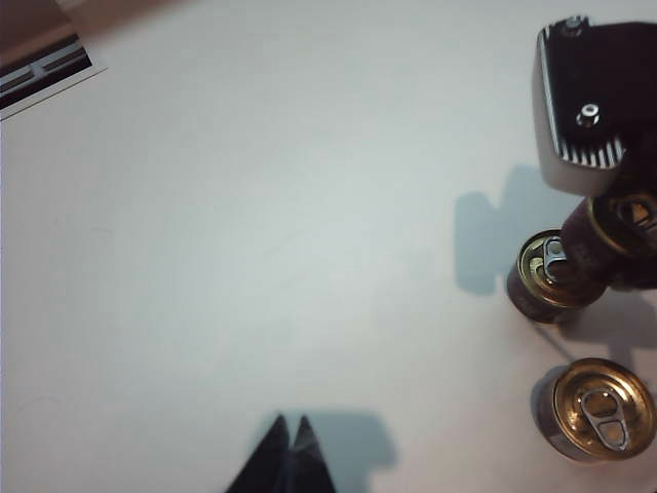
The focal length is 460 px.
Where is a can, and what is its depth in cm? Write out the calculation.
Pixel: (596, 408)
Endpoints: (596, 358), (596, 461)
Apparent size = 461 - 358 = 103 px
Physical size ~ 5.4 cm
Distance from the camera = focal length * physical size / apparent size = 460 * 5.4 / 103 = 24.1 cm
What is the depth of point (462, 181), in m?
0.37
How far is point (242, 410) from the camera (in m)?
0.31
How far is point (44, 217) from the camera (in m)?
0.41
